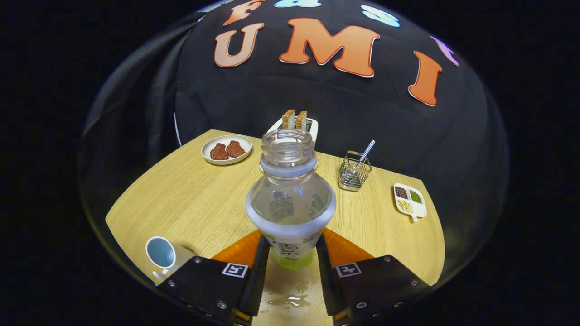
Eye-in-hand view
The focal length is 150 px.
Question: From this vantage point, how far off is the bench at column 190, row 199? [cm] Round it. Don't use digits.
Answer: thirty-three centimetres

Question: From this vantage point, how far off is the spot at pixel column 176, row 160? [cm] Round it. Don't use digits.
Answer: forty-six centimetres

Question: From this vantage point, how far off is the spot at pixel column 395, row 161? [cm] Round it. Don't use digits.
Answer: fifty-two centimetres

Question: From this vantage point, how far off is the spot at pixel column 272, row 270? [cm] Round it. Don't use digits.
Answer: twenty-one centimetres

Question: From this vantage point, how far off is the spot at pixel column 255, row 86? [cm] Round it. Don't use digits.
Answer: fifty centimetres

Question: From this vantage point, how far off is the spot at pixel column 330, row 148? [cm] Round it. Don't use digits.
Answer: fifty-eight centimetres

